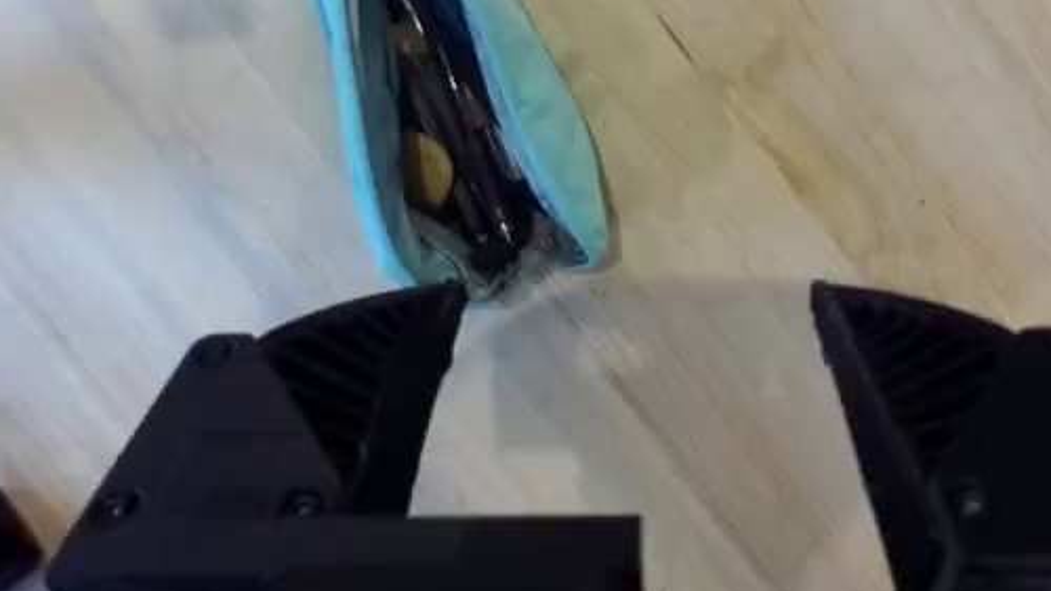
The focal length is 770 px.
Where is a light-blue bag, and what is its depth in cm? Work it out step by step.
Pixel: (549, 146)
Endpoints: (338, 93), (542, 43)
Apparent span = sqrt((542 - 338)^2 + (93 - 43)^2) = 210 px
True span ≈ 8.6 cm
Depth = focal length * true span / apparent span = 770 * 8.6 / 210 = 31.5 cm
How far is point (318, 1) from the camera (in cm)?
38.0
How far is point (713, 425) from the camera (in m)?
0.397
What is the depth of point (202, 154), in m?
0.391
